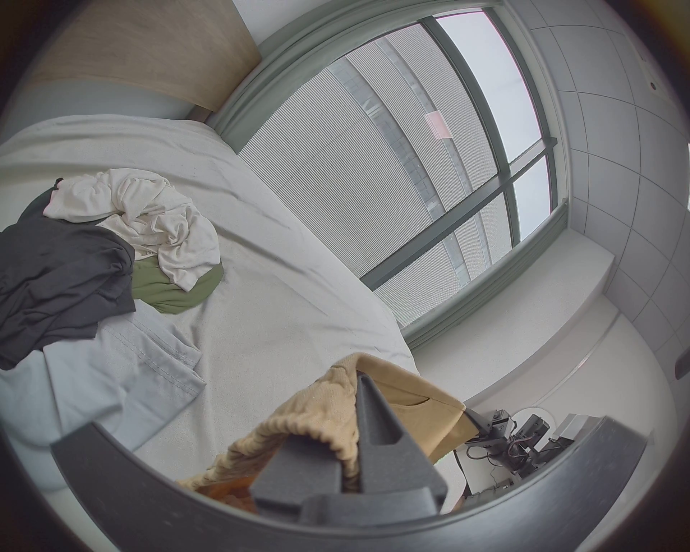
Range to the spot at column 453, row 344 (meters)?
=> Around 1.779 meters
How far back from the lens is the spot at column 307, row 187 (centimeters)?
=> Around 111.1 centimeters
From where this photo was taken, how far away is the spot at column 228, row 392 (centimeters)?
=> Around 21.9 centimeters
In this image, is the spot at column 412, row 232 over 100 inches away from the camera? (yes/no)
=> No
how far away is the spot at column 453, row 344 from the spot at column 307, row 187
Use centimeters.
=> Around 204.3 centimeters
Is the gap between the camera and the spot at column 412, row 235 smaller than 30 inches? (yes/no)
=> No
